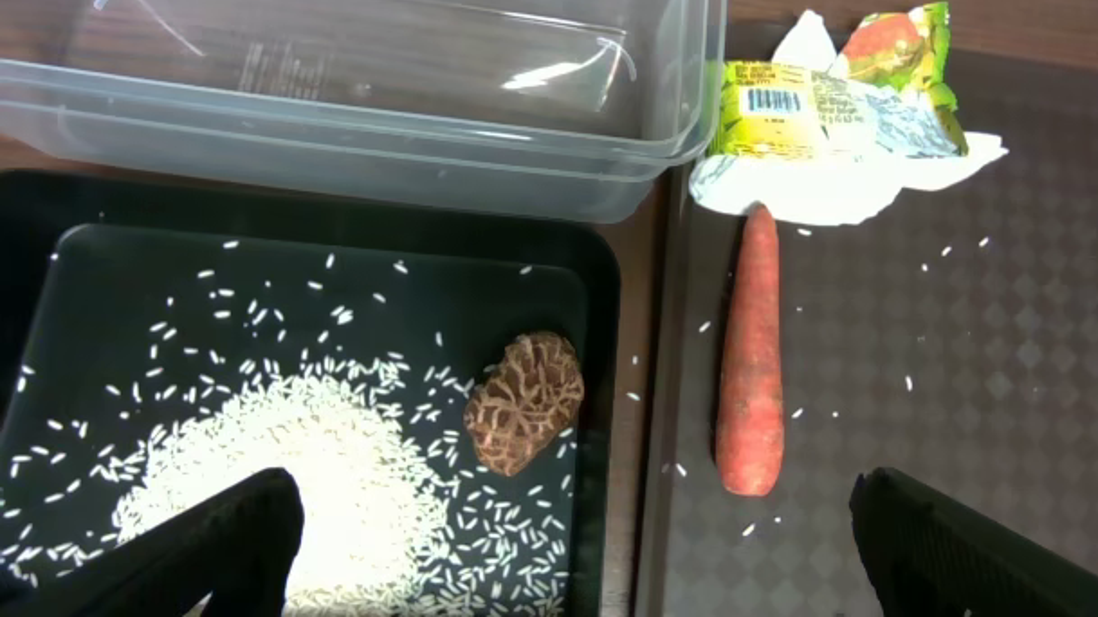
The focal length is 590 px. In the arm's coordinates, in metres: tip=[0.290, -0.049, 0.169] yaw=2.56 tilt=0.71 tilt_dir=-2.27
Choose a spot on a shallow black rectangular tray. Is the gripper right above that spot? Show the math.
Shallow black rectangular tray: at (54, 202)
Where the gripper would land: (539, 461)
Error right in the image ≈ -0.215 m
Error up in the image ≈ 0.107 m
Image right, in the arm's axes = (cos(yaw), sin(yaw)) = (cos(2.56), sin(2.56)) = (-0.836, 0.549)
Image up, in the arm's axes = (-sin(yaw), cos(yaw)) = (-0.549, -0.836)
Move = error right * image right + error up * image up = -0.215 * (-0.836, 0.549) + 0.107 * (-0.549, -0.836) = (0.121, -0.207) m
Goal = tip + move = (0.290, -0.049) + (0.121, -0.207) = (0.411, -0.256) m
Distance to move = sqrt(0.121^2 + (-0.207)^2) = 0.240 m
Lined up (within 0.02 m)? 0.240 >= 0.02, so no
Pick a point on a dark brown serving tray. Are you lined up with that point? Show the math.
Dark brown serving tray: at (1012, 329)
Where the gripper would land: (539, 461)
Error right in the image ≈ 0.241 m
Error up in the image ≈ 0.065 m
Image right, in the arm's axes = (cos(yaw), sin(yaw)) = (cos(2.56), sin(2.56)) = (-0.836, 0.549)
Image up, in the arm's axes = (-sin(yaw), cos(yaw)) = (-0.549, -0.836)
Move = error right * image right + error up * image up = 0.241 * (-0.836, 0.549) + 0.065 * (-0.549, -0.836) = (-0.237, 0.078) m
Goal = tip + move = (0.290, -0.049) + (-0.237, 0.078) = (0.053, 0.029) m
Distance to move = sqrt((-0.237)^2 + 0.078^2) = 0.250 m
Lined up (within 0.02 m)? 0.250 >= 0.02, so no
